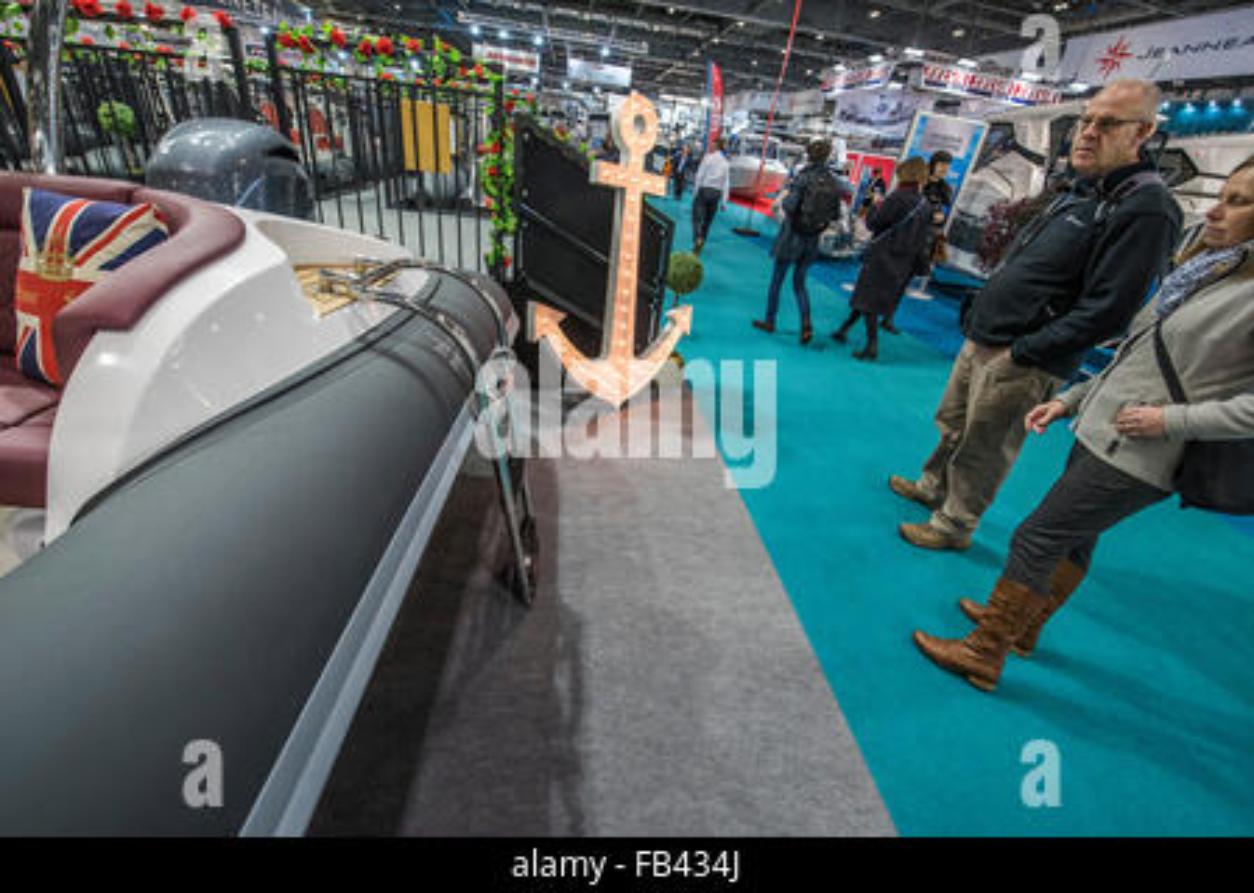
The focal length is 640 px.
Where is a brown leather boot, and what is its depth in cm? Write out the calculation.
Pixel: (987, 637)
Edges: (942, 668), (1037, 593)
Span in the image = √((1037 - 942)² + (668 - 593)²) = 121 px
Actual span ≈ 37.9 cm
Distance from the camera = focal length · actual span / span in the image = 640 · 37.9 / 121 = 200.5 cm
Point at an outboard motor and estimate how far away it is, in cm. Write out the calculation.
Pixel: (233, 166)
Edges: (157, 149), (311, 185)
Span in the image = √((311 - 157)² + (185 - 149)²) = 158 px
Actual span ≈ 55.4 cm
Distance from the camera = focal length · actual span / span in the image = 640 · 55.4 / 158 = 224.4 cm
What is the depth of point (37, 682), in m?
0.889
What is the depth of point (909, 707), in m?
1.923
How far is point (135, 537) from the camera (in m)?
1.060
